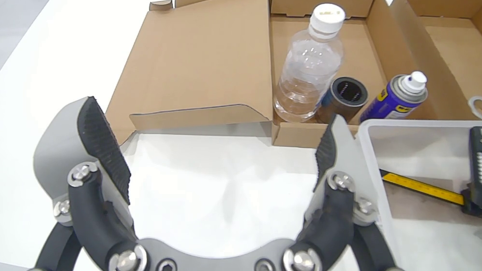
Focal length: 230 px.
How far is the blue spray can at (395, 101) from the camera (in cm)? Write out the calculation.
Physical size ≈ 4.6 cm
Edges: (383, 89), (409, 114)
Size in the image = √((409 − 383)² + (114 − 89)²) = 36 px
Depth = focal length × physical size / size in the image = 230 × 4.6 / 36 = 29.4 cm
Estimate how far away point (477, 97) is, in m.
0.361
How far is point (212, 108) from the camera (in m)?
0.278
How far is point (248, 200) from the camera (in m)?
0.310
